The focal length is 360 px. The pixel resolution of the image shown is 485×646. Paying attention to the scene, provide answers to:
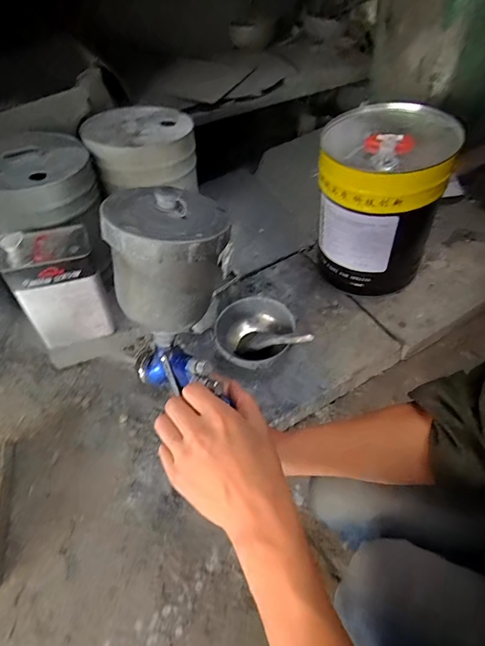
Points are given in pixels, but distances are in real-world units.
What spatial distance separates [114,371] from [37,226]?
0.373m

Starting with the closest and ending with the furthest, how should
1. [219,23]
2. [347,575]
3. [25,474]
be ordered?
[347,575]
[25,474]
[219,23]

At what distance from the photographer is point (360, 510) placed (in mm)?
384

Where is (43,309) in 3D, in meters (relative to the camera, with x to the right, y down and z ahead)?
(-0.418, -0.028, 0.764)

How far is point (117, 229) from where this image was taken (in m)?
0.266

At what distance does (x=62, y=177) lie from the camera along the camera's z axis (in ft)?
2.455

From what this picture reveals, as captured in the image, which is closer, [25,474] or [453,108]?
[25,474]

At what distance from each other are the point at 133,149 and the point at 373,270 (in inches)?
23.03

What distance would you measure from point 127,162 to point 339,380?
0.655 metres

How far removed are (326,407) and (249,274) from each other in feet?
1.372

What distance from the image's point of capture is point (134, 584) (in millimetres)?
637

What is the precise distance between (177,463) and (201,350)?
1.950 feet

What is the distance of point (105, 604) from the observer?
62.1 cm

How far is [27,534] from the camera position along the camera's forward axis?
0.683m

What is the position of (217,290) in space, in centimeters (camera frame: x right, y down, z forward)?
(-5.6, -7.4, 83.3)

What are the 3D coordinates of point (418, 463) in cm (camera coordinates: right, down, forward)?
(17.3, 13.7, 35.6)

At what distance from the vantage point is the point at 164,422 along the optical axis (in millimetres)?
316

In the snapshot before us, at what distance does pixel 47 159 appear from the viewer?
78.5 centimetres

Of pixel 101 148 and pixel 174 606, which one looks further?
pixel 101 148

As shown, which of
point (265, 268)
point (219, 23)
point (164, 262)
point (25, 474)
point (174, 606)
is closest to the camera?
point (164, 262)

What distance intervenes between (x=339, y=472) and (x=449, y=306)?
0.674 metres

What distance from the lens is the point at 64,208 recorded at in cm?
78.8

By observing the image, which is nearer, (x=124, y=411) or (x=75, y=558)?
(x=75, y=558)
